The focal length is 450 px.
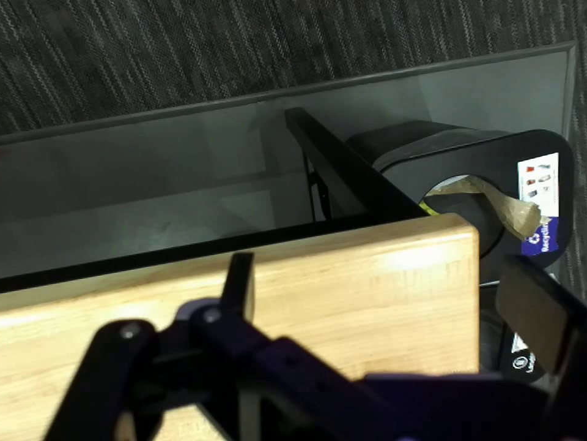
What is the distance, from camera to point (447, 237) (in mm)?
351

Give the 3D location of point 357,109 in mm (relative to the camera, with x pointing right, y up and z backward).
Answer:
(183, 319, -1287)

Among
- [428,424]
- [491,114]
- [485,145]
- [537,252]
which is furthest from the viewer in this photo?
[491,114]

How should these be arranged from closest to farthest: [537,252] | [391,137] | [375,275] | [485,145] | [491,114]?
[375,275]
[485,145]
[537,252]
[391,137]
[491,114]

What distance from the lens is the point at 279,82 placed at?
1.24 m

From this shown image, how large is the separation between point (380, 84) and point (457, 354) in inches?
40.12

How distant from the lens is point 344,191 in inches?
21.81

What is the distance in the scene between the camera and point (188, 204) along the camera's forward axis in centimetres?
130.8

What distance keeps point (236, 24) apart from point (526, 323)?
1.19 meters

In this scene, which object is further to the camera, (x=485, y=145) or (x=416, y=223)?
(x=485, y=145)

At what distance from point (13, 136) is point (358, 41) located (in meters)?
0.96

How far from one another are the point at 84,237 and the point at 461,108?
117.0 centimetres

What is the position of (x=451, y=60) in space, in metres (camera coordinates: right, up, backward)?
(0.449, 0.455, -1.273)

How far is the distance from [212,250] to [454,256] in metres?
0.20

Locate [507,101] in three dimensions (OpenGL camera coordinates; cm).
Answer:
(63.8, 35.4, -133.2)

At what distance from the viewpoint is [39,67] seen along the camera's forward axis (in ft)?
3.81

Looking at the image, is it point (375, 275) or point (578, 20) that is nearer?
point (375, 275)

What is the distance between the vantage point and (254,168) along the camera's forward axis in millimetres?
1294

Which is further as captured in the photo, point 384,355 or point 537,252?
point 537,252

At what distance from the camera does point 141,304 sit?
0.35 meters

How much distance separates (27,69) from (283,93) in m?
0.66

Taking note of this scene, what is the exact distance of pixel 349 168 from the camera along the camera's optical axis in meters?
0.60

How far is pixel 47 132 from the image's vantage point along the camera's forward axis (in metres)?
1.21
